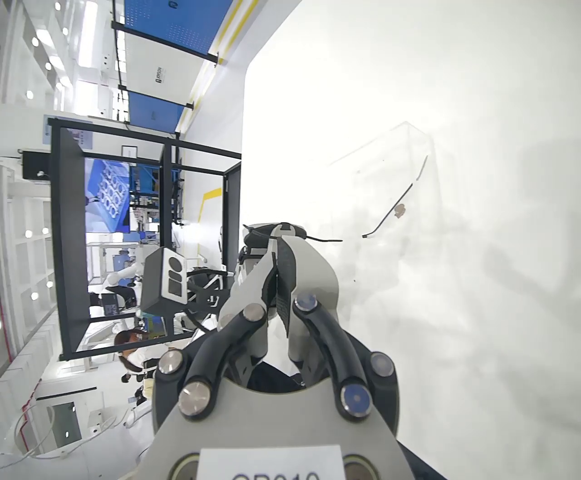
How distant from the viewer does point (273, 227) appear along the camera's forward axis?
0.197m

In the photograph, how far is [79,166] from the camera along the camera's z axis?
0.830m

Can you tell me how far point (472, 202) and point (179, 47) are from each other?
3.680 meters

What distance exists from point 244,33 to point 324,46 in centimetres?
271.6

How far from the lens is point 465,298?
174 mm

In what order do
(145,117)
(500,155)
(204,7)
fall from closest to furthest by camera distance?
(500,155) < (204,7) < (145,117)

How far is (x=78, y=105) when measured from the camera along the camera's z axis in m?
3.558

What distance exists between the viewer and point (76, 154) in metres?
0.796

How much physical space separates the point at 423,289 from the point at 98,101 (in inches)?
207.68

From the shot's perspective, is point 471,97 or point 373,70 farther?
point 373,70

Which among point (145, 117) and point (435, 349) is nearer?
point (435, 349)

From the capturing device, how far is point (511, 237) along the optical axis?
0.148 meters

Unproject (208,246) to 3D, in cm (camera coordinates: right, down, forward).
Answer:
(-107.4, 11.9, 327.4)

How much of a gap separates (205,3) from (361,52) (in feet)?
10.070

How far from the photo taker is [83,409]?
303.5 centimetres

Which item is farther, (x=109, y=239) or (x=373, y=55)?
(x=109, y=239)

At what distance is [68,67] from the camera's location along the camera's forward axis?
3.377 metres

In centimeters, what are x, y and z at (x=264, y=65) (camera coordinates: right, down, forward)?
(-3.6, -39.2, 48.1)

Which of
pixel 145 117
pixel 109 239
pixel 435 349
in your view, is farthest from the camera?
pixel 145 117

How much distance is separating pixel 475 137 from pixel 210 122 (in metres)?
3.397

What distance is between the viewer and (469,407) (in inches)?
6.62

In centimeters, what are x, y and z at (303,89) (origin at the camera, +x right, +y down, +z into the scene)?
(3.8, -25.0, 35.9)

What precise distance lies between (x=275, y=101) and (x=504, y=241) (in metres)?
0.435
